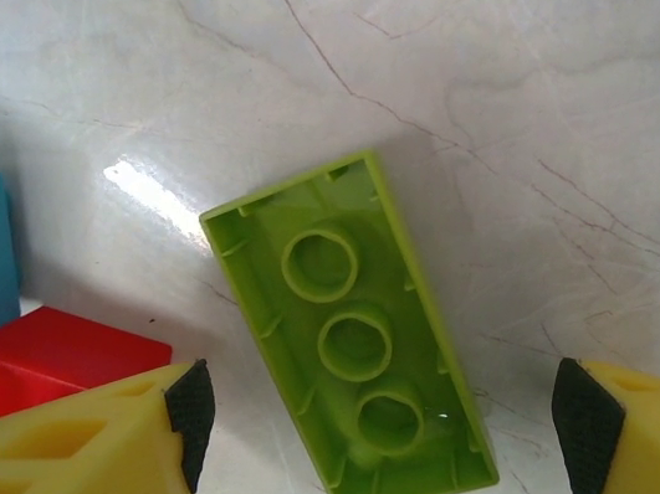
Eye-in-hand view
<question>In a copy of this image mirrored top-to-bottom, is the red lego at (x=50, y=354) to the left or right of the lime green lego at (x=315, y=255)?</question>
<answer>left</answer>
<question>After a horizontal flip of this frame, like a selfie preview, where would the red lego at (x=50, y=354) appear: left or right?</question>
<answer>right</answer>
